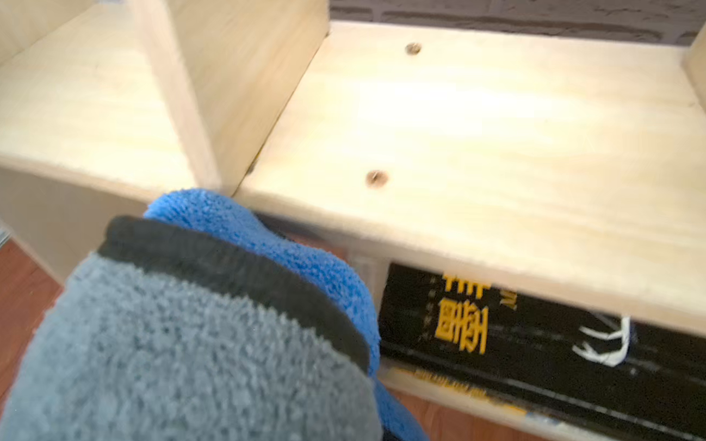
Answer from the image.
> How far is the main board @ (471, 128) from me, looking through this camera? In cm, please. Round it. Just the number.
16
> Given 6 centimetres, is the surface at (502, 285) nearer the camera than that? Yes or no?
No
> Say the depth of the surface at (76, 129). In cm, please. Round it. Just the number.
17
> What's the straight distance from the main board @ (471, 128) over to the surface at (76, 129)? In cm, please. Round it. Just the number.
19
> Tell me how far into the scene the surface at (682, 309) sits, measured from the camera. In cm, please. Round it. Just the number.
11
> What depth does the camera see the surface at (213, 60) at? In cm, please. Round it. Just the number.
11
